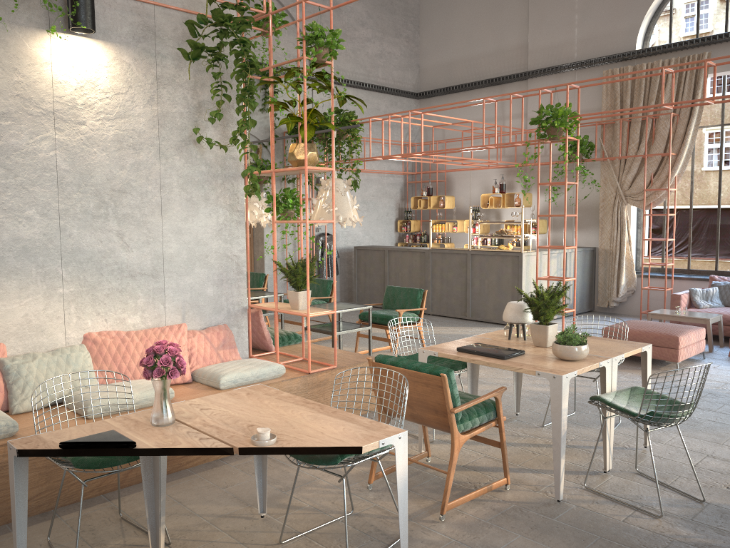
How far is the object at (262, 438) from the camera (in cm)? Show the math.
Endpoints: (250, 437), (276, 437)
Real size ≈ 11.4 cm
Size in the image = 276 - 250 = 26 px
Focal length ≈ 630 px
Depth = focal length × real size / size in the image = 630 × 11.4 / 26 = 276.2 cm
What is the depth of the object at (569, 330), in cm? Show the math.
Endpoints: (557, 332), (585, 333)
Real size ≈ 23.4 cm
Size in the image = √((585 - 557)² + (333 - 332)²) = 28 px
Depth = focal length × real size / size in the image = 630 × 23.4 / 28 = 526.5 cm
